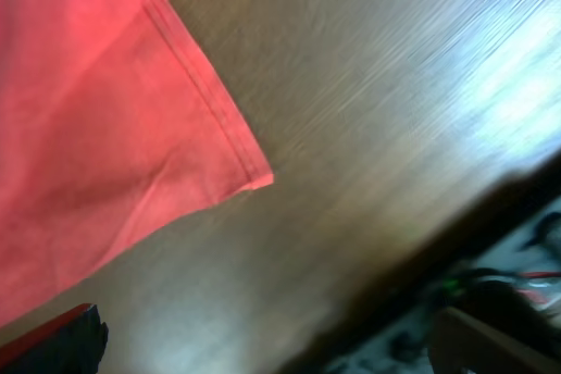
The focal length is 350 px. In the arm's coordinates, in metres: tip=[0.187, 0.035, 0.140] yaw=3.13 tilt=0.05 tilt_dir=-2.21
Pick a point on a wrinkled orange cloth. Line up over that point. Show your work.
Wrinkled orange cloth: at (88, 141)
Where the gripper would land: (260, 162)
Gap right in the image: about -0.108 m
Gap up in the image: about 0.015 m
Image right, in the arm's axes = (cos(yaw), sin(yaw)) = (cos(3.13), sin(3.13)) = (-1.000, 0.012)
Image up, in the arm's axes = (-sin(yaw), cos(yaw)) = (-0.012, -1.000)
Move = gap right * image right + gap up * image up = -0.108 * (-1.000, 0.012) + 0.015 * (-0.012, -1.000) = (0.108, -0.016) m
Target = tip + move = (0.187, 0.035) + (0.108, -0.016) = (0.295, 0.019) m
Distance to move = sqrt(0.108^2 + (-0.016)^2) = 0.109 m
Lined up to begin with (within 0.02 m)? 0.109 >= 0.02, so no
